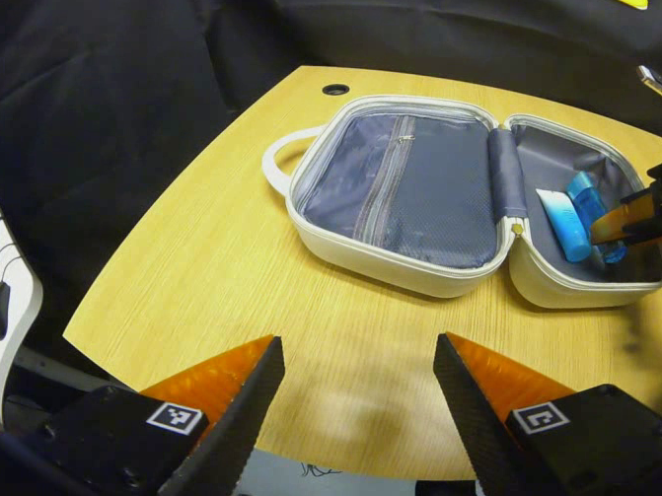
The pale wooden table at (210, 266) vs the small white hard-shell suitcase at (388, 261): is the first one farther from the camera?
Yep
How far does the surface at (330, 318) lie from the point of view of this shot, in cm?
About 25.8 centimetres
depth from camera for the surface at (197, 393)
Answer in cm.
About 9.5 centimetres
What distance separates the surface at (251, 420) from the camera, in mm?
About 100 millimetres
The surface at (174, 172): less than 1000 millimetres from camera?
Yep
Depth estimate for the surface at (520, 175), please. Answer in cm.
About 26.3 centimetres
